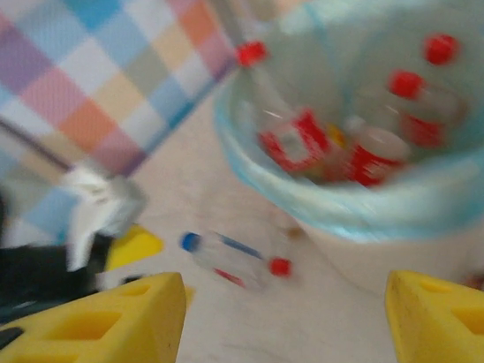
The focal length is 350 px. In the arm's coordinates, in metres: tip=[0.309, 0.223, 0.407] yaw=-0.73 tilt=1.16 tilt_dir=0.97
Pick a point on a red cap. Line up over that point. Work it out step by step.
Red cap: at (252, 51)
Spot straight below the gripper: below the picture
Offset right in the picture ≈ -0.054 m
Offset up in the picture ≈ 0.255 m
Picture right, in the arm's axes = (cos(yaw), sin(yaw)) = (cos(-0.73), sin(-0.73)) = (0.745, -0.667)
Picture up, in the arm's axes = (-sin(yaw), cos(yaw)) = (0.667, 0.745)
Move = offset right × picture right + offset up × picture up = -0.054 × (0.745, -0.667) + 0.255 × (0.667, 0.745) = (0.130, 0.226) m
Goal = tip + move = (0.309, 0.223) + (0.130, 0.226) = (0.439, 0.449) m
Length of the move = √(0.130² + 0.226²) = 0.261 m
Lined up to begin with (within 0.02 m)? 0.261 ≥ 0.02, so no
